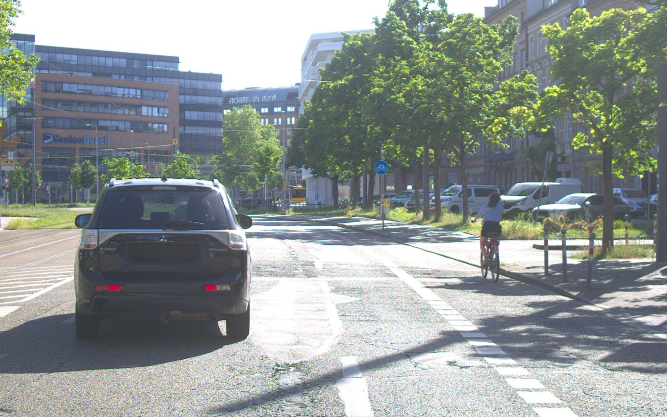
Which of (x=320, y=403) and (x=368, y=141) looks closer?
(x=320, y=403)

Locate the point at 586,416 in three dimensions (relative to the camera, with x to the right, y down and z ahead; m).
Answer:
(1.76, 1.45, 8.18)

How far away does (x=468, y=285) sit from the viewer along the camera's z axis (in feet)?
69.4

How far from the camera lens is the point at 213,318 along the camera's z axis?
11129 mm

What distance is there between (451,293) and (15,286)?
284 inches

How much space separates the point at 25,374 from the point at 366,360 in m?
3.14

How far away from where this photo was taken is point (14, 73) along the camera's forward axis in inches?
2658

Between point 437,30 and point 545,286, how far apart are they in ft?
121

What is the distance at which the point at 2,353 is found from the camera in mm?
11355

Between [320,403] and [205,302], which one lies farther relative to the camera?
[205,302]

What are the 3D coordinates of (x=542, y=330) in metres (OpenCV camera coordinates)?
(2.47, 1.47, 13.91)

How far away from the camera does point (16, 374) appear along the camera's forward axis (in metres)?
9.97

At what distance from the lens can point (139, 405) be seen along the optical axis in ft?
28.2

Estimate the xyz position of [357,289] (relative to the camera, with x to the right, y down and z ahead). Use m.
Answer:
(0.44, 1.42, 19.87)

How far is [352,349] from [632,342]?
314cm

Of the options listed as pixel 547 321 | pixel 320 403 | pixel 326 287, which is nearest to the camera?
pixel 320 403

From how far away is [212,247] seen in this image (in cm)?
1112

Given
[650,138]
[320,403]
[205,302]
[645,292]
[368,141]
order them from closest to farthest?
[320,403] < [205,302] < [645,292] < [650,138] < [368,141]

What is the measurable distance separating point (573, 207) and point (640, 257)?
2240cm

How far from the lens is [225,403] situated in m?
8.72

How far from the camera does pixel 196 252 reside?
11168 mm

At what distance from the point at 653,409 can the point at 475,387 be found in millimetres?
1474
